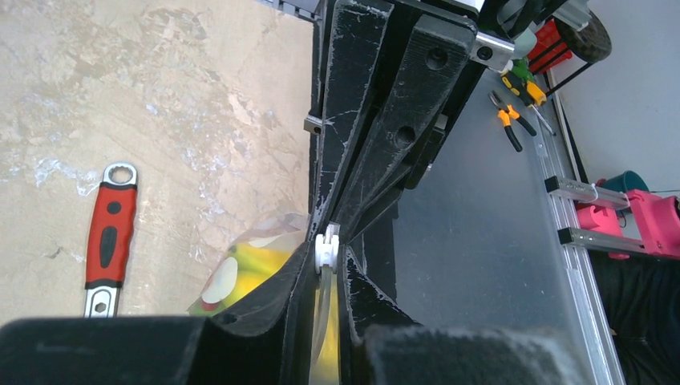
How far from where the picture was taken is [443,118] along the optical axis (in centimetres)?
16.8

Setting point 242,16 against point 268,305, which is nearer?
point 268,305

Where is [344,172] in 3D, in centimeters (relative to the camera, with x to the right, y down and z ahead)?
(0.0, -0.9, 14.9)

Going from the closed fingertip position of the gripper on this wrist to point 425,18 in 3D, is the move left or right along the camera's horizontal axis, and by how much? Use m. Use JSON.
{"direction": "right", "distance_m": 0.036}

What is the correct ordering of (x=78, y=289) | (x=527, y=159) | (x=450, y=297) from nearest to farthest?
(x=78, y=289) < (x=450, y=297) < (x=527, y=159)

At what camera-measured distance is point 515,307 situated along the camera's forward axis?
0.561 metres

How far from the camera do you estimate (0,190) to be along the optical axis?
32.5cm

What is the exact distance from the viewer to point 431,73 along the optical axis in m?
0.129

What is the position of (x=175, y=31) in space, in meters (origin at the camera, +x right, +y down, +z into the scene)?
(-0.233, -0.223, 0.471)

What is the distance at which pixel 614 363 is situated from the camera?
24.08 inches

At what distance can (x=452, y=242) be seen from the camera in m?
0.549

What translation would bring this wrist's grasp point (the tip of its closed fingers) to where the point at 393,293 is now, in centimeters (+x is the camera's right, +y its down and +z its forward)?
(7.3, 11.0, 31.9)

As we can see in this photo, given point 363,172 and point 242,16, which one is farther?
point 242,16

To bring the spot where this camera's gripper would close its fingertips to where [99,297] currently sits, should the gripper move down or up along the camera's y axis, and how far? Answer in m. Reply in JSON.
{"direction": "down", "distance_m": 0.072}

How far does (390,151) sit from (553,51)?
2177 mm

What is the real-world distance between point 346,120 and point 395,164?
0.089ft

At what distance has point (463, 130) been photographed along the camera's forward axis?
0.663 metres

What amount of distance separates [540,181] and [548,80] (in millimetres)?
2130

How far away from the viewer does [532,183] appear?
70.4 cm

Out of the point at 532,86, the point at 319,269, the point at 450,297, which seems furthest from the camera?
the point at 532,86

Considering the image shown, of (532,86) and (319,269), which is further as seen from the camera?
(532,86)

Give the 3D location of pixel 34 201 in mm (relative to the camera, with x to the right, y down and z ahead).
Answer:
(-302, 7, 333)

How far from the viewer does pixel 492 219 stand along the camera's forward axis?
24.02 inches

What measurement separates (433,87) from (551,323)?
2.021ft

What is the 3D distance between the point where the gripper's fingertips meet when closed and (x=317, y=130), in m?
0.088

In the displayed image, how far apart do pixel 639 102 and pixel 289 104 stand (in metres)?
2.443

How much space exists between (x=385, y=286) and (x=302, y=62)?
368 mm
